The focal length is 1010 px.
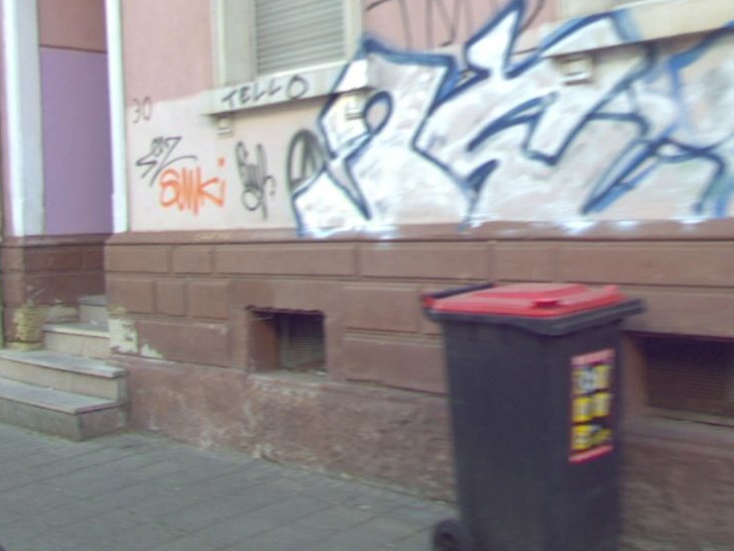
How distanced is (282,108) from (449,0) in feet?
4.28

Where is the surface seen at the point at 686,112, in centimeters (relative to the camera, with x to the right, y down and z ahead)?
(121, -60, 367)

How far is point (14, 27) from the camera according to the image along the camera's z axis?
785 cm

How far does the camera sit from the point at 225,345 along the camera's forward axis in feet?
19.3

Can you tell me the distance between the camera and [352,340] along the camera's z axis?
5075 millimetres

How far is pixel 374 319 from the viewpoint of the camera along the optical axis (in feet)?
16.2

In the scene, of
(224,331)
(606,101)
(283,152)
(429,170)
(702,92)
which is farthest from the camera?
(224,331)

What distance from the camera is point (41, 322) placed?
7959mm

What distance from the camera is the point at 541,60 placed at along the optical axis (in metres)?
4.16

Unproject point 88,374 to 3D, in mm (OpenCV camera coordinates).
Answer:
(-1785, 618, 6853)

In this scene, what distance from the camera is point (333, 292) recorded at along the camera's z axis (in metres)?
5.17

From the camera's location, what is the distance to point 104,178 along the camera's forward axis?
27.4 ft

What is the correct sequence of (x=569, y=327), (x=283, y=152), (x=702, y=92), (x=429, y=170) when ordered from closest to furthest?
(x=569, y=327), (x=702, y=92), (x=429, y=170), (x=283, y=152)

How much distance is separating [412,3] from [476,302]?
1.77 meters

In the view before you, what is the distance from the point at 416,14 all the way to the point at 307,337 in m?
1.92

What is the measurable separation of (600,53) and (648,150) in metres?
0.44

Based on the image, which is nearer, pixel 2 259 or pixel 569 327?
pixel 569 327

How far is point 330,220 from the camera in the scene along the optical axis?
17.2 feet

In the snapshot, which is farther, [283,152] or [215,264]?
[215,264]

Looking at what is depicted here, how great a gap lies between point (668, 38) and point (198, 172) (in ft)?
10.6

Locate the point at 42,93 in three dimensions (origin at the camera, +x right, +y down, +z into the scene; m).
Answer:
(-2.44, -1.36, 8.00)

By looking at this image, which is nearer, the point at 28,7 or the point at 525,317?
the point at 525,317

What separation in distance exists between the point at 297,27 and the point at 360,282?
153 cm
